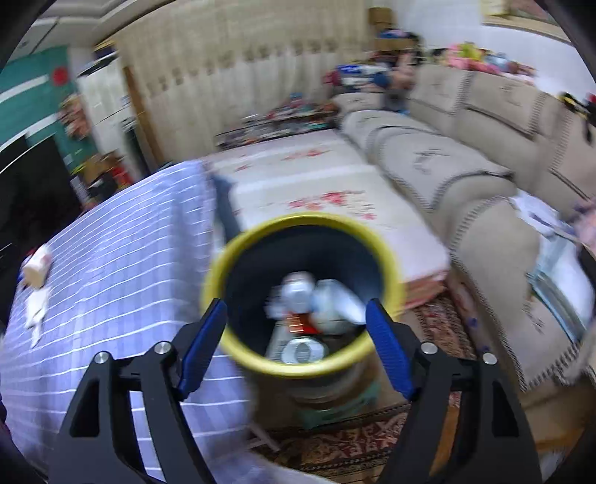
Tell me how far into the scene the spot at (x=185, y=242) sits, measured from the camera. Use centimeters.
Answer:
30.3 centimeters
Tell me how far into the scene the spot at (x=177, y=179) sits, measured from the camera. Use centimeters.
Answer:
40.1 centimeters
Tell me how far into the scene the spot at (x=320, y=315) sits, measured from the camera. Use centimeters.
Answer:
30.1 centimeters
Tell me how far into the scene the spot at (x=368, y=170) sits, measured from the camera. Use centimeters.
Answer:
139.8 centimeters
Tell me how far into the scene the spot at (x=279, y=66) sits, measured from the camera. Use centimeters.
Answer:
202.1 centimeters
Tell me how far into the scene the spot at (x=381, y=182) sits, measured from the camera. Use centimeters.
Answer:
126.4 centimeters
